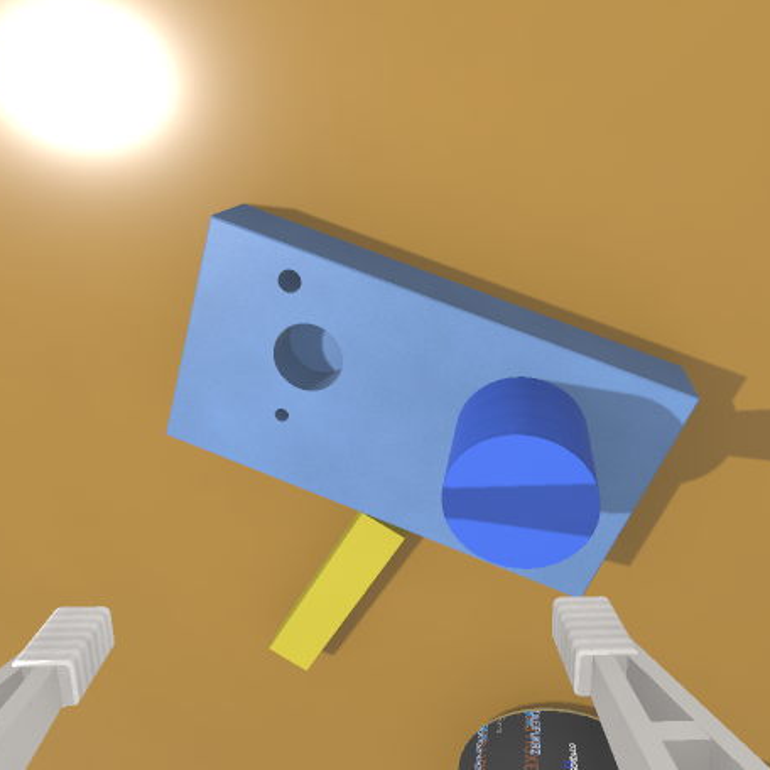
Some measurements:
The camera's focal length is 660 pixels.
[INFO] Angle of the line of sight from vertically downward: 26°
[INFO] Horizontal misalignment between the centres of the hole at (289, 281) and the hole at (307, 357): 2.1 centimetres
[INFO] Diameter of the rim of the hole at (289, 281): 0.6 centimetres
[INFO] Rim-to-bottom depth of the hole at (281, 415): 0.6 centimetres
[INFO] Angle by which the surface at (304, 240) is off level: 90°
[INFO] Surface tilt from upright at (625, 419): 90°
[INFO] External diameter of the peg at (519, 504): 3.5 centimetres
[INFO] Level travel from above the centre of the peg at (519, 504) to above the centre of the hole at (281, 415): 6.7 centimetres
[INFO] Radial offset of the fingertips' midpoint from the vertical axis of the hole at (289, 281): 4.8 centimetres
